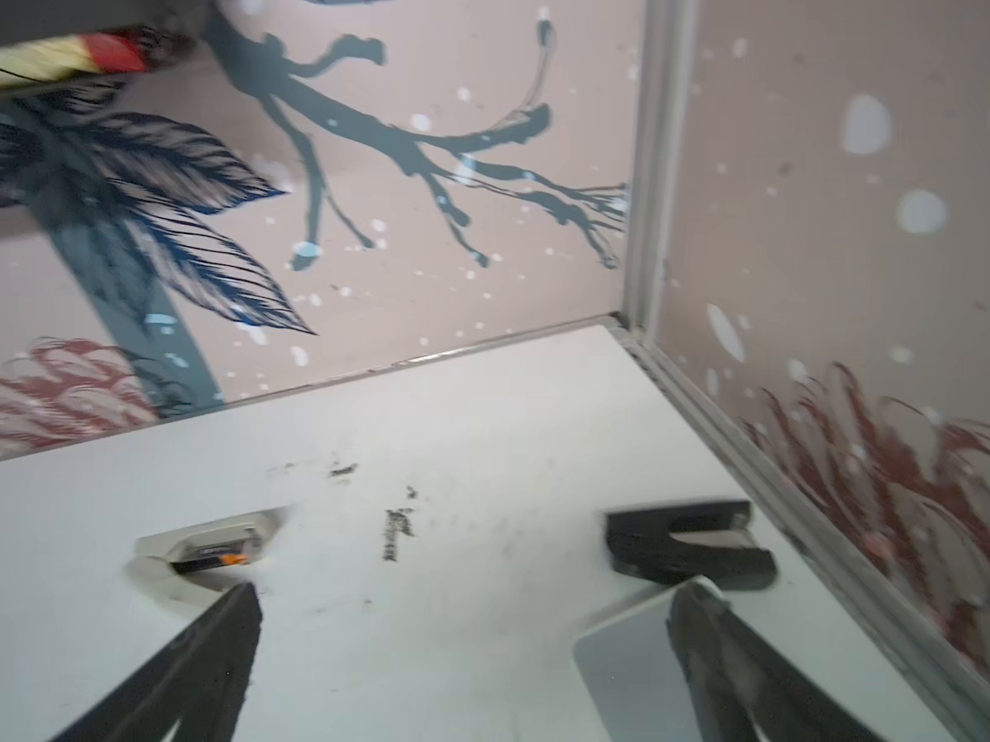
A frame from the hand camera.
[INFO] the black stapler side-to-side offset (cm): right: 14.8
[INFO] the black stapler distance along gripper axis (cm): 14.0
